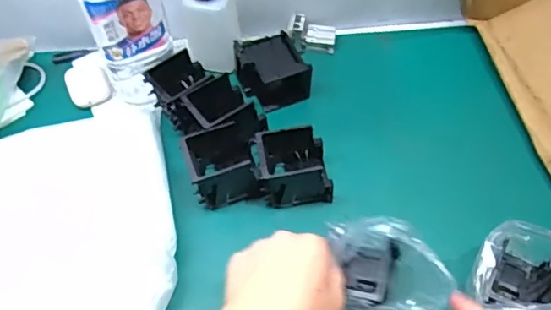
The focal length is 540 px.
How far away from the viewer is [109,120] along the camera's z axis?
0.63 meters

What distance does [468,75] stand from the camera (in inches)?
25.93

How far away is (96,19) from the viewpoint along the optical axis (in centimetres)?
53.6

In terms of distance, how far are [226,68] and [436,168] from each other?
274mm

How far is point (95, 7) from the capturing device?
52.7 cm

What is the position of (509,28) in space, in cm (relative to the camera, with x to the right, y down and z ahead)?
(29.3, -15.9, 67.3)

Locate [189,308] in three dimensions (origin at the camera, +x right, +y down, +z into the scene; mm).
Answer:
(-84, 151, 530)

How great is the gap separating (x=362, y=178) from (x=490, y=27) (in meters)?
0.27

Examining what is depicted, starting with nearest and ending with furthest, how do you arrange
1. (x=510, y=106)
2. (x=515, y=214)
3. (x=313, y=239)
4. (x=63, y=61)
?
(x=313, y=239) → (x=515, y=214) → (x=510, y=106) → (x=63, y=61)

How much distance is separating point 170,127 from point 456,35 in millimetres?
383

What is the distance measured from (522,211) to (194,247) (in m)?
0.35

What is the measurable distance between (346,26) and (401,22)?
2.95 inches

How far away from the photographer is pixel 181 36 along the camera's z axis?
628 millimetres

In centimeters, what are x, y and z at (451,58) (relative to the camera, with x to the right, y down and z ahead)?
(22.1, -12.1, 67.6)

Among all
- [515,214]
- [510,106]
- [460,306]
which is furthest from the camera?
[510,106]

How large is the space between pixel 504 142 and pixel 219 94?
32.6cm

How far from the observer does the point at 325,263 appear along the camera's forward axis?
1.368 feet

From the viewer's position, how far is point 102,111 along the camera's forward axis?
648 mm

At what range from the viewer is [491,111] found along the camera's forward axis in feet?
2.06

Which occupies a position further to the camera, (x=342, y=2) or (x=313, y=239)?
(x=342, y=2)

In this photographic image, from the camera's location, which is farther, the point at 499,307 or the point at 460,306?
the point at 499,307

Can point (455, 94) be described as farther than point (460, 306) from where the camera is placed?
Yes

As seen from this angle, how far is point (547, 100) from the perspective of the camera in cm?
61.9
